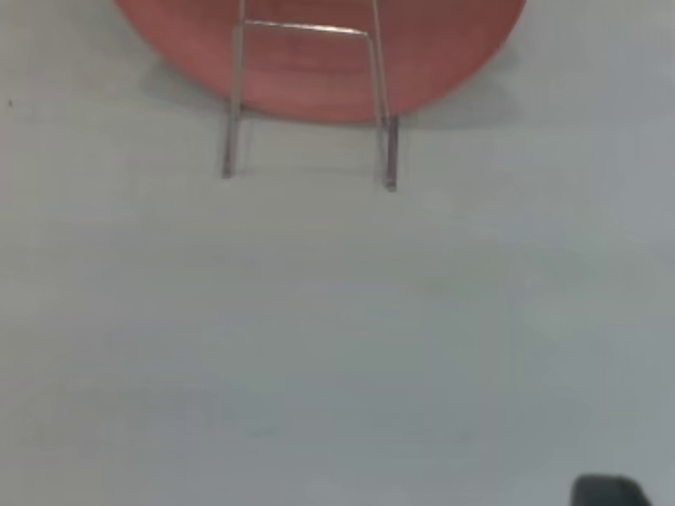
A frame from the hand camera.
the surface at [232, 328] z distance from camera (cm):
48.3
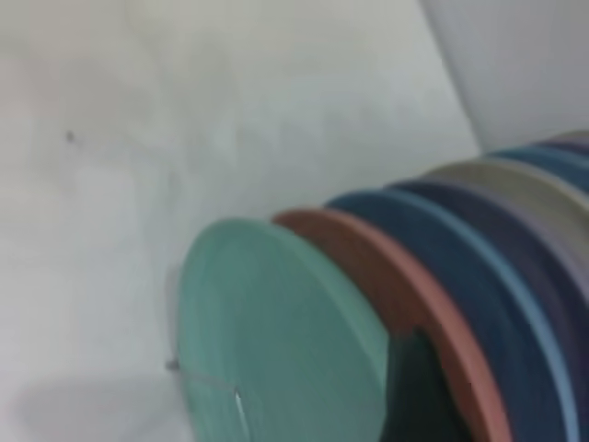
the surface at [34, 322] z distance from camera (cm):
32.8
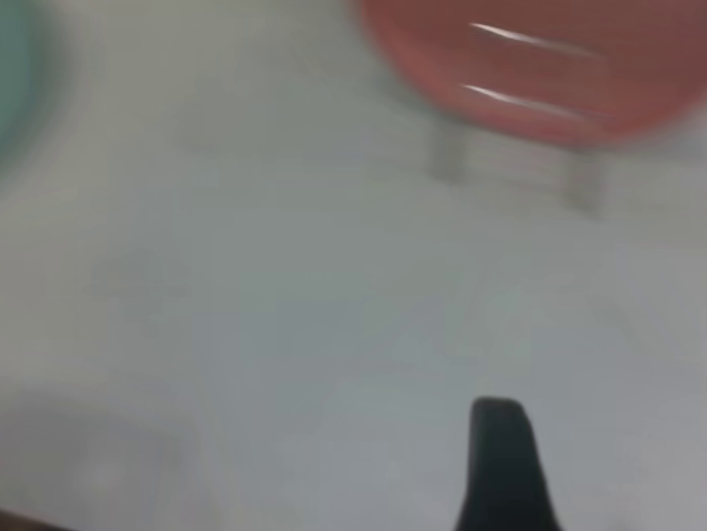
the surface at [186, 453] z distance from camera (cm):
46.5
